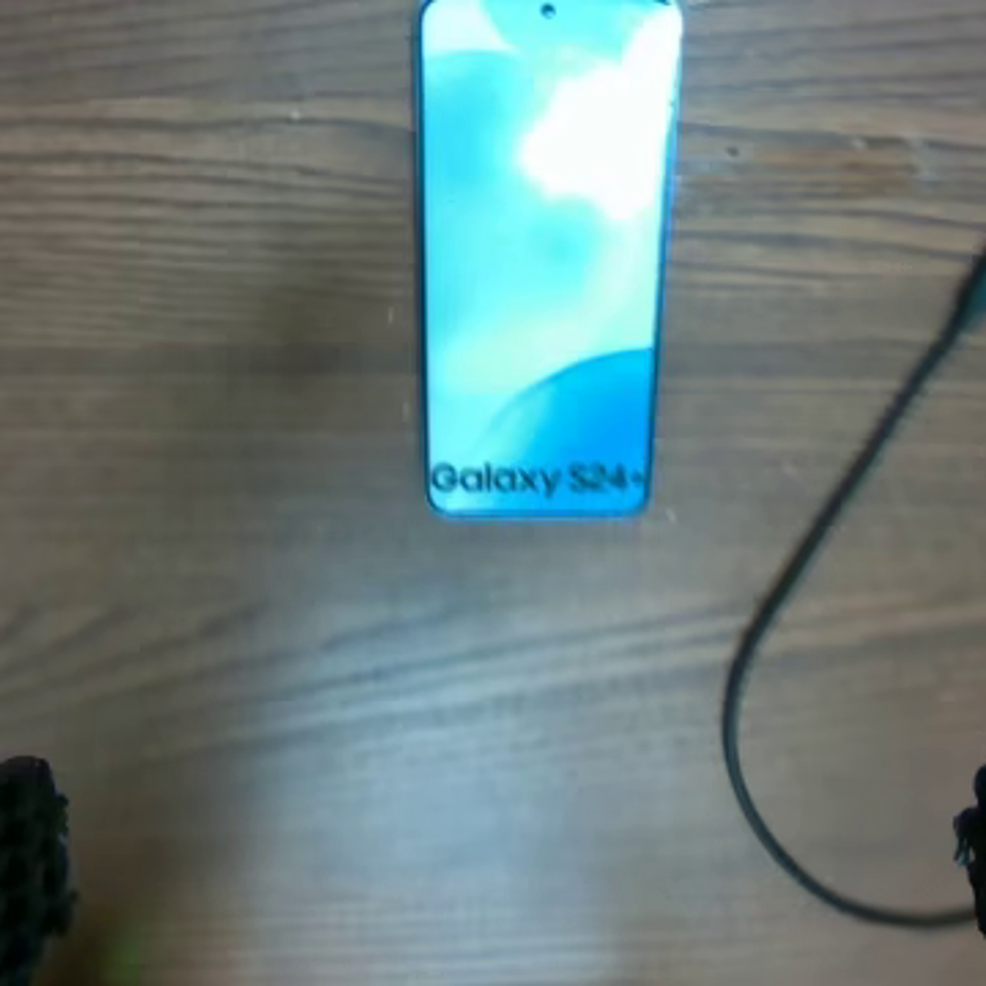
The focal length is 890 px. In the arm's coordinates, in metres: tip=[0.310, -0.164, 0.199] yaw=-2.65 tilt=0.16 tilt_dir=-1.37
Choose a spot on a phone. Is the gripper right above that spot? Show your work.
Phone: pixel (549, 72)
Going straight down, the gripper lands at: (462, 410)
Offset right in the picture ≈ 0.025 m
Offset up in the picture ≈ 0.100 m
Picture right, in the arm's axes = (cos(yaw), sin(yaw)) = (cos(-2.65), sin(-2.65)) = (-0.882, -0.472)
Picture up, in the arm's axes = (-sin(yaw), cos(yaw)) = (0.472, -0.882)
Move = offset right × picture right + offset up × picture up = 0.025 × (-0.882, -0.472) + 0.100 × (0.472, -0.882) = (0.025, -0.100) m
Goal = tip + move = (0.310, -0.164) + (0.025, -0.100) = (0.335, -0.264) m
Distance to move = √(0.025² + (-0.100)²) = 0.103 m
Lined up (within 0.02 m)? 0.103 ≥ 0.02, so no
